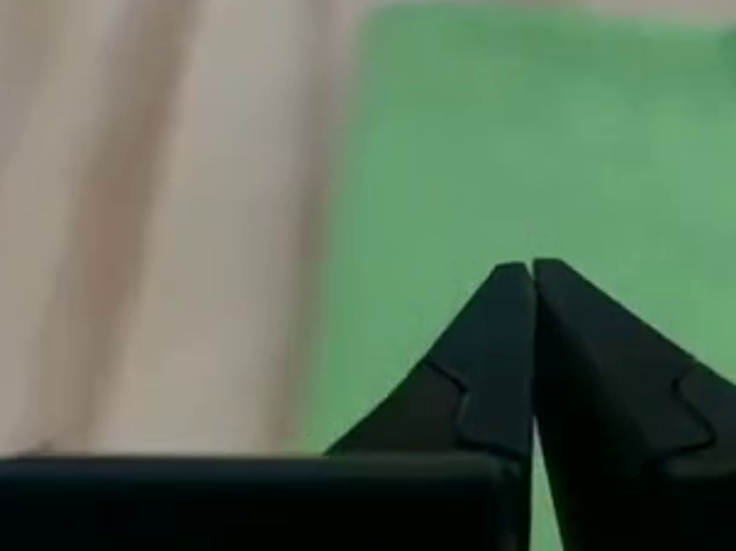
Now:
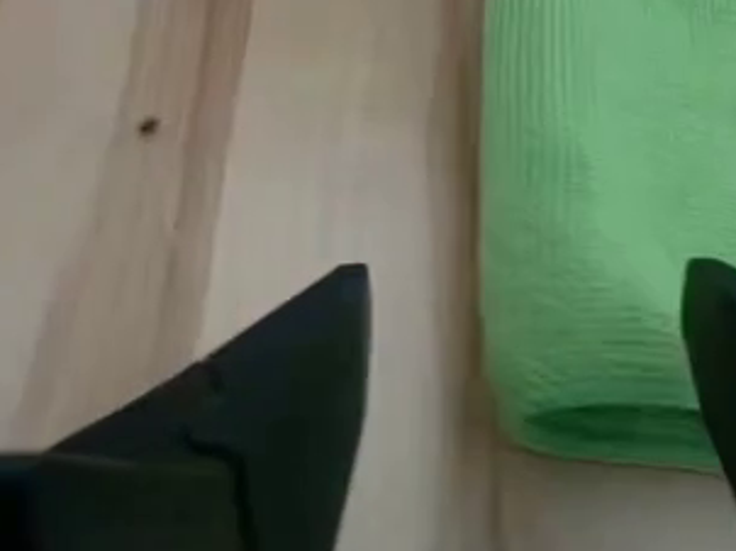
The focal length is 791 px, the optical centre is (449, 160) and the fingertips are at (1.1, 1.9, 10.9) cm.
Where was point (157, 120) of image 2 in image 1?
[47, 443]
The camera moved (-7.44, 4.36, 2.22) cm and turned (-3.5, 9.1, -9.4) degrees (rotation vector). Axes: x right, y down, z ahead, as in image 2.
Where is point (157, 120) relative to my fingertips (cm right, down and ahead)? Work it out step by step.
Same point in image 1: (47, 443)
Lens distortion: small
Without the rotation = (47, 443) rotated by (3.5, -9.1, 9.4) degrees = (-159, 331)
Shift in x = -159 - 157 = -316 px
Pixels from centre = -159 - 449 = -608 px
Depth = (focal length * move right - pixels from centre * move ahead) / shift = (791 * (-7.44) - (-608) * 2.22) / (-316) = (-5885.04 - (-1349.76)) / (-316) = -4535.28 / (-316) = 14.4 cm
Right of the camera = (x - centre x) * depth / focal length = (157 - 449) * 14.4 / 791 = -5.3 cm
Down from the camera = (y - centre y) * depth / focal length = (120 - 160) * 14.4 / 791 = -0.7 cm
Offset = (right, down, depth) - fingertips = (-5.3, -0.7, 14.4) - (1.1, 1.9, 10.9) = (-6.4, -2.6, 3.5) cm
Is that point where the fingertips would close? no
